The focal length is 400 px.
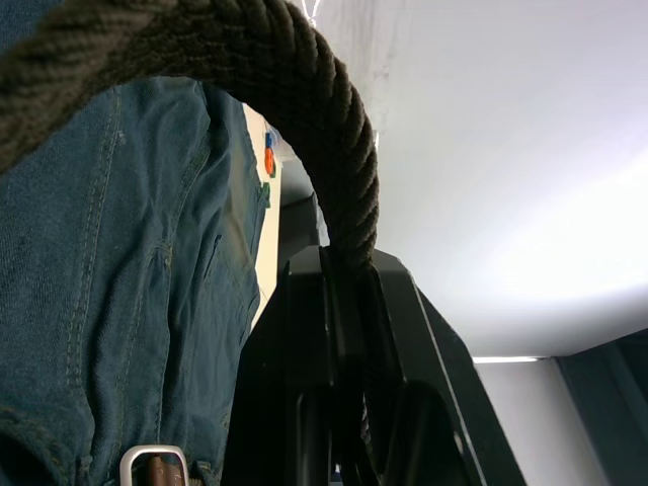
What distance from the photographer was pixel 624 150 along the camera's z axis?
100.5 centimetres

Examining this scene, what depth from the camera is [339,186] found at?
7.6 cm

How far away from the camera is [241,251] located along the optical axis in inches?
17.88

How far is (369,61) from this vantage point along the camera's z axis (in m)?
0.731

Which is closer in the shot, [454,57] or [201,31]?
[201,31]

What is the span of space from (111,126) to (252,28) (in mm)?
149

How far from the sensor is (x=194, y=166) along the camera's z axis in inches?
10.84

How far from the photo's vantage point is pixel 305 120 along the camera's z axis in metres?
0.072

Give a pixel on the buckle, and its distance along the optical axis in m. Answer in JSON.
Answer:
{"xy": [154, 464], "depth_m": 0.205}

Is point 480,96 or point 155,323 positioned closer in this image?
point 155,323

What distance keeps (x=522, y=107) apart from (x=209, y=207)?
0.834 metres

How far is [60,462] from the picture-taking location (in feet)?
0.488

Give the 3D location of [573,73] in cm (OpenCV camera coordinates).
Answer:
(53.8, -35.3, 81.8)

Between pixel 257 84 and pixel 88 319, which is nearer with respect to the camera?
pixel 257 84

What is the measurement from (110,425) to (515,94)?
3.061 ft

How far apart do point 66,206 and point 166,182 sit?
0.080m

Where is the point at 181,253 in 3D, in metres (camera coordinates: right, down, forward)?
(-0.090, 0.008, 0.262)

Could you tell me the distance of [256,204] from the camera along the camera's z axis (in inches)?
20.64
